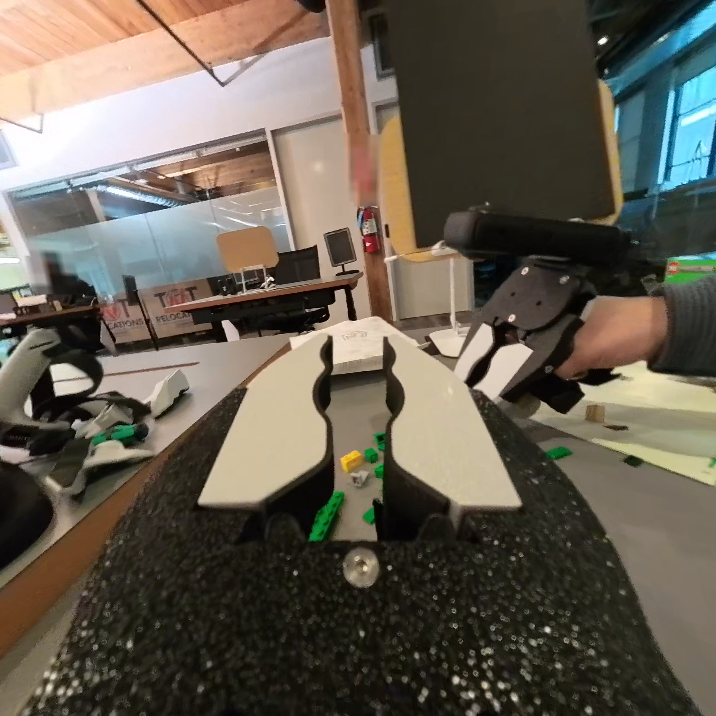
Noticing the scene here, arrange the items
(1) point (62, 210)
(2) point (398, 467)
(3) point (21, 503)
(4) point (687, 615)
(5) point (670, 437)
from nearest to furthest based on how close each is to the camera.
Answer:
(2) point (398, 467) < (4) point (687, 615) < (3) point (21, 503) < (5) point (670, 437) < (1) point (62, 210)

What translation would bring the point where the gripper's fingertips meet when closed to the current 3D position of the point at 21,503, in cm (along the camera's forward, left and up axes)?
(5.0, 21.7, -10.3)

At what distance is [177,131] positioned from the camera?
3506mm

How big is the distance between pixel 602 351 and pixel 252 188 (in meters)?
4.35

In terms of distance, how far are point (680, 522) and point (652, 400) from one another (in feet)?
0.48

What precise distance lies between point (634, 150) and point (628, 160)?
13.1 centimetres

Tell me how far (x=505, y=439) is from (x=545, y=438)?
218 millimetres

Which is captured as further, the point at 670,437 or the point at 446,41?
the point at 446,41

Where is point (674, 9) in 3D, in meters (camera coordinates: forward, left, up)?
(3.184, -3.349, 3.689)

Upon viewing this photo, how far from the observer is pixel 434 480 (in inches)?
2.66

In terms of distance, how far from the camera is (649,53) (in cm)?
377.0

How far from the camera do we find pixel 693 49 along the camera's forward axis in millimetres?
3756

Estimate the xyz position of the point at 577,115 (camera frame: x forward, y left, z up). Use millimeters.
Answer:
(442, -322, 356)

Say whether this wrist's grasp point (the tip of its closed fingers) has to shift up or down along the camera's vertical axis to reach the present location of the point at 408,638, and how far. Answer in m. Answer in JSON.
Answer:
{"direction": "down", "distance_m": 0.048}

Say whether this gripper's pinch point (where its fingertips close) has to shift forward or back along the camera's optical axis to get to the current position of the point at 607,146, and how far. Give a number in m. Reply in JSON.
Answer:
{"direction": "forward", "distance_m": 0.294}

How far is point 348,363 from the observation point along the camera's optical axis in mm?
400

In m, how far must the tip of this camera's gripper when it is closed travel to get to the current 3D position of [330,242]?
2.97

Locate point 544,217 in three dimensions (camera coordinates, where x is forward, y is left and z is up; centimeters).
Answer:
(45.0, -28.0, 21.1)

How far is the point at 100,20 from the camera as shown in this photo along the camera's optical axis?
2.92 meters

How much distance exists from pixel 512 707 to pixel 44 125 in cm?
590.7

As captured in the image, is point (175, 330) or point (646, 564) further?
point (175, 330)

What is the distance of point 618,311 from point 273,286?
2.19 metres

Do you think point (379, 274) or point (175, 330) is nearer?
point (379, 274)

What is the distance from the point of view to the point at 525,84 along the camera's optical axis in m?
0.45

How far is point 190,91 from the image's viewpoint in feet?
11.04

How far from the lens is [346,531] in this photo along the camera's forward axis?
19.5 centimetres

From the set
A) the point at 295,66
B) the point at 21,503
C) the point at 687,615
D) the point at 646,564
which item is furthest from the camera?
the point at 295,66
